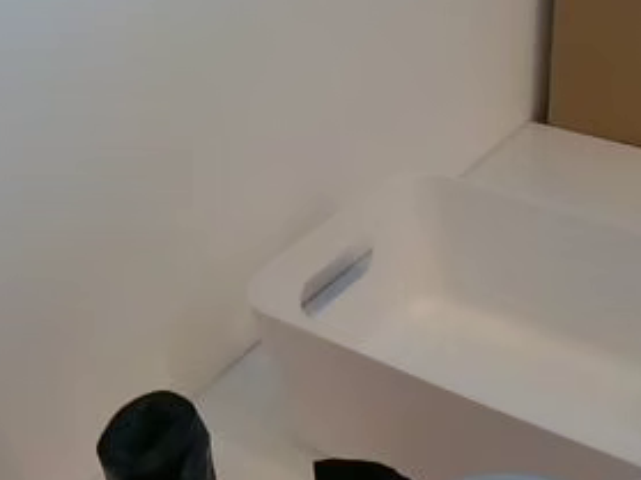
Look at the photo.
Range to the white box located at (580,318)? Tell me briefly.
Looking through the camera, the white box located at (580,318) is about 24.8 inches away.
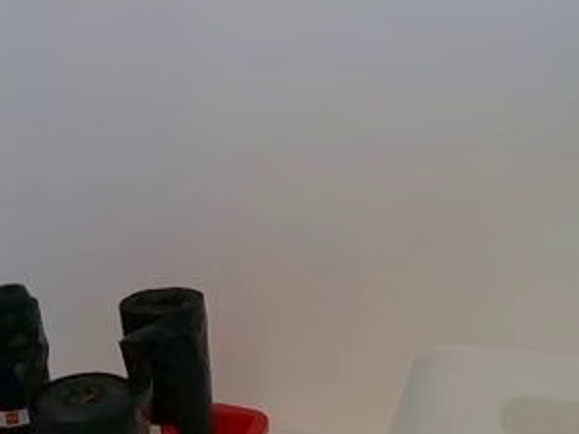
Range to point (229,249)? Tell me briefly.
Looking through the camera, point (229,249) is about 23.0 inches away.
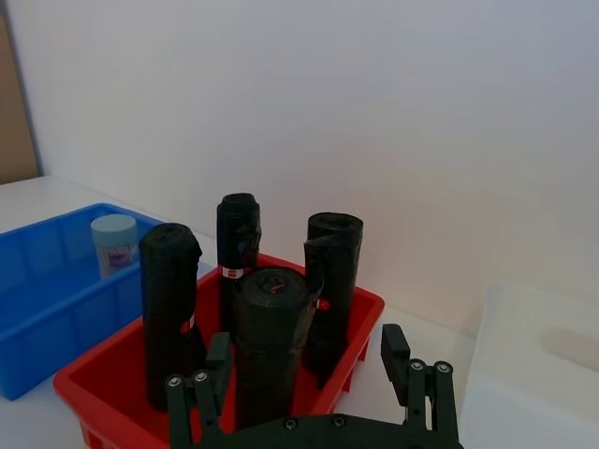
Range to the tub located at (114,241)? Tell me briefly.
Looking through the camera, the tub located at (114,241) is about 17.0 inches away.
